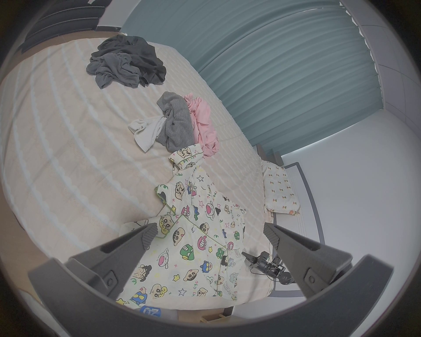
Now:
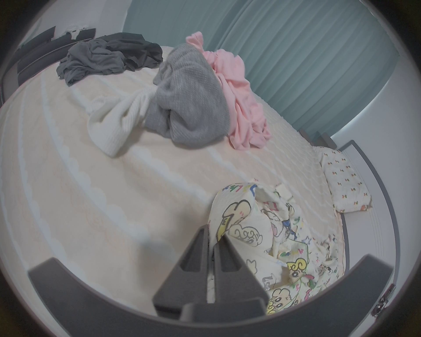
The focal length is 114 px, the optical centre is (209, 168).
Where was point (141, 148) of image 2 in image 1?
[154, 150]
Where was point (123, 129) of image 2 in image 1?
[151, 142]
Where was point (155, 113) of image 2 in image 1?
[162, 136]
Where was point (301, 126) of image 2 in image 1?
[259, 142]
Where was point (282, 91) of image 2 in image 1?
[250, 111]
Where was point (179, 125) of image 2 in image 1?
[172, 144]
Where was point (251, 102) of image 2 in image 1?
[209, 132]
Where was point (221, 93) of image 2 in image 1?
[192, 132]
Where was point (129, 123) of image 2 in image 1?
[153, 140]
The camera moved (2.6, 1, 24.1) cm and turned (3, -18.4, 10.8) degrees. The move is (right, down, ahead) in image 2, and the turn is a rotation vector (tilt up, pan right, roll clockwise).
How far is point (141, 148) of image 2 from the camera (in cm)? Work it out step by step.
Match in image 1: (154, 150)
Lens distortion: too large to triangulate
Depth: about 13.7 cm
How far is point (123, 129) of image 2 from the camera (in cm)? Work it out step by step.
Match in image 1: (151, 142)
Lens distortion: too large to triangulate
Depth: about 10.8 cm
